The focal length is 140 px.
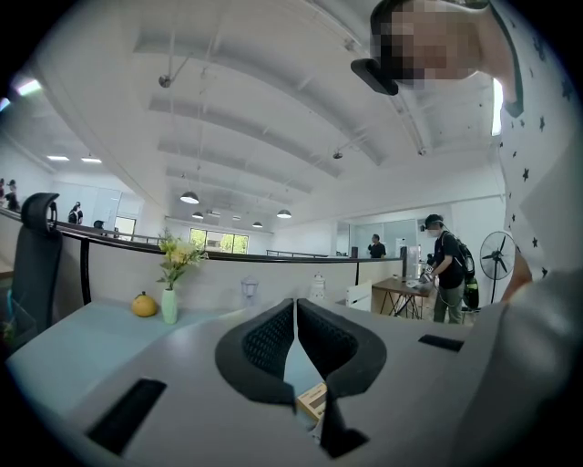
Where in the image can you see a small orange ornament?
[143,306]

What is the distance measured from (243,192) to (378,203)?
4517 mm

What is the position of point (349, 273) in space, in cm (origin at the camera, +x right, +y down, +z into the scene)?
(48.7, 34.6, 110.4)

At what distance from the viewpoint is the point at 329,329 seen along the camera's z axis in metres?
0.07

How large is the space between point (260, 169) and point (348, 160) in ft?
8.86

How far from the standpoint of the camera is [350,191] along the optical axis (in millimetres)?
4085

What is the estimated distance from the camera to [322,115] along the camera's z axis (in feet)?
6.58

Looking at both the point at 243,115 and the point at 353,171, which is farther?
the point at 353,171

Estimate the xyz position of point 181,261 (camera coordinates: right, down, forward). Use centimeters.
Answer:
(-38.0, 9.8, 39.1)

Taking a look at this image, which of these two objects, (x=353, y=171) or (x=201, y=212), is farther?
(x=201, y=212)

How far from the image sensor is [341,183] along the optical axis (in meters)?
4.39

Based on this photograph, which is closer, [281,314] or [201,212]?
[281,314]

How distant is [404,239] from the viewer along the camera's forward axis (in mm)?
3796

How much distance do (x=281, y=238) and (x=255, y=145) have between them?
3556mm

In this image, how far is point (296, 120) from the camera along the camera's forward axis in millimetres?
2393

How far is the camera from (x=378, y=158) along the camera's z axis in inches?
121.35

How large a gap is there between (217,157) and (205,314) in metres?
4.38

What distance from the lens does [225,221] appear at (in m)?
4.86
